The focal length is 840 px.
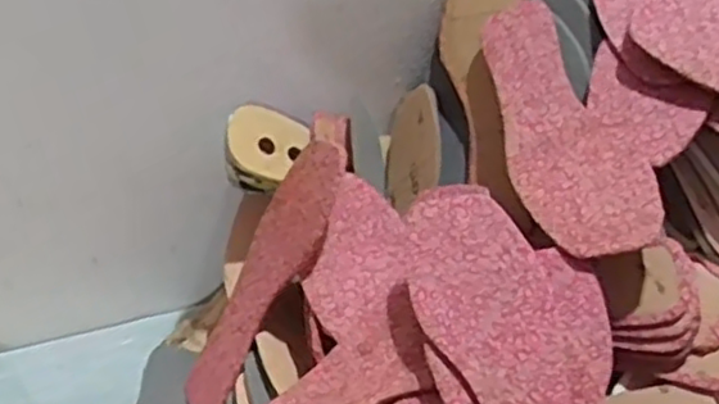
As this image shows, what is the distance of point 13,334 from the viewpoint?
2.482 ft

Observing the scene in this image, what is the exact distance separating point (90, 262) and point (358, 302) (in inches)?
11.28

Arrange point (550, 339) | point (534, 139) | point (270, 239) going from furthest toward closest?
1. point (270, 239)
2. point (534, 139)
3. point (550, 339)

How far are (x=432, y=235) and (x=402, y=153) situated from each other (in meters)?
0.20

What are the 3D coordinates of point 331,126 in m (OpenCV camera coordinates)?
(-0.024, -0.065, 0.722)

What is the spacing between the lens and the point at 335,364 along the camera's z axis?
58.0cm

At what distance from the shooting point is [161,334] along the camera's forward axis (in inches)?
30.47

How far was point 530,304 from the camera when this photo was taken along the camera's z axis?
20.57 inches

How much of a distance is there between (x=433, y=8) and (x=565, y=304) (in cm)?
32.3

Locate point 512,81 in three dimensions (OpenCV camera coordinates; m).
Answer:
(0.116, -0.091, 0.630)

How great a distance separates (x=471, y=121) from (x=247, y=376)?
0.881 ft

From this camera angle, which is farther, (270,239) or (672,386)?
(270,239)

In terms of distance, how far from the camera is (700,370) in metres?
0.52

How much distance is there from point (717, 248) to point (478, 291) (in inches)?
7.44

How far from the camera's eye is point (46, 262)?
2.430ft

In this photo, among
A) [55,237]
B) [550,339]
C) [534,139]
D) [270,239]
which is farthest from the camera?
[55,237]

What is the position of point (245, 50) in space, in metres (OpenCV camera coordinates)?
(-0.092, -0.122, 0.675)

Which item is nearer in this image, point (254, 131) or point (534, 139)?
point (534, 139)

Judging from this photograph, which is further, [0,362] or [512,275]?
[0,362]

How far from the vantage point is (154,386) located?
0.68 meters

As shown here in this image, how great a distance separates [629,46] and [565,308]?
198mm

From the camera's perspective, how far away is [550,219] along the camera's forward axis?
0.55 meters

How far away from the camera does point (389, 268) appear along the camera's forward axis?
60.7cm
